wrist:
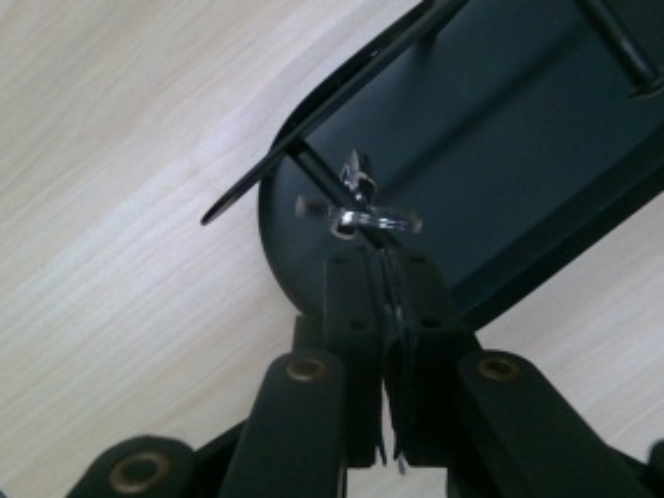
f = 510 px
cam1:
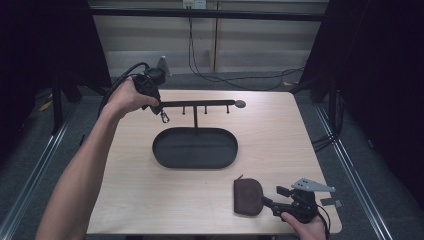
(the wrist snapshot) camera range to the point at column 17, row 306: 29.2 centimetres.
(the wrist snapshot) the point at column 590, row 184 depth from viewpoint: 28.9 centimetres.
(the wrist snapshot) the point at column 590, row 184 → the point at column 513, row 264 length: 6.2 centimetres.
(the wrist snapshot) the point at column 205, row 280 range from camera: 29.2 centimetres.
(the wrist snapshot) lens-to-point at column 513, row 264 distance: 29.4 centimetres.
